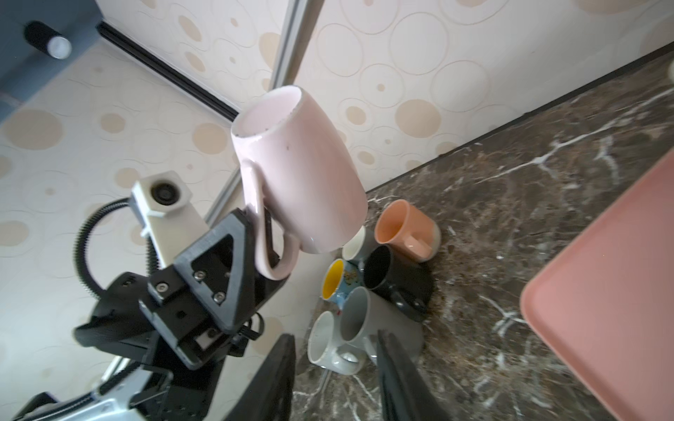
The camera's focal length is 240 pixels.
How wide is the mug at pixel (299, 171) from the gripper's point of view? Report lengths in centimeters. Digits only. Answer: 7.5
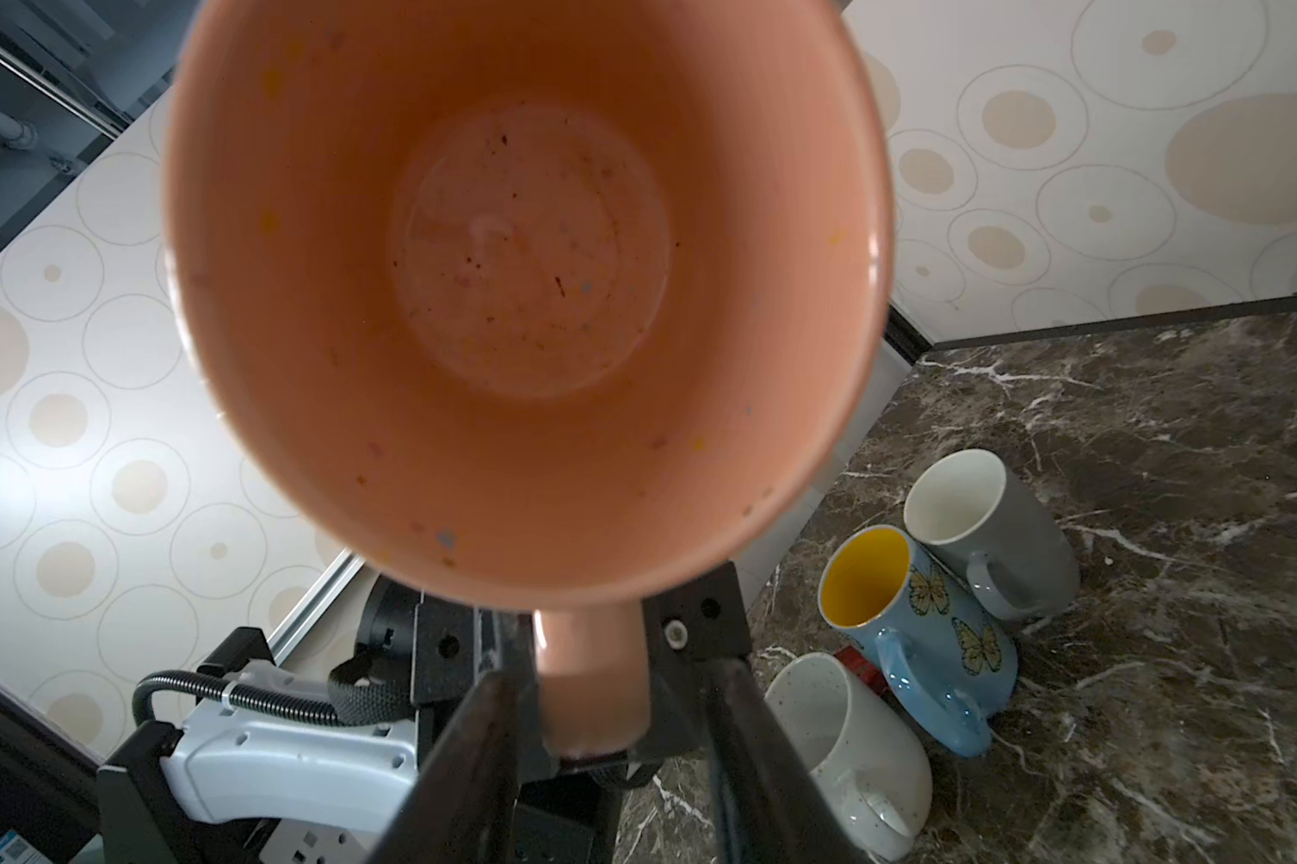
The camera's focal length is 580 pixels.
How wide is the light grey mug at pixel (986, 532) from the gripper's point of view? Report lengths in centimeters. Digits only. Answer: 7.4
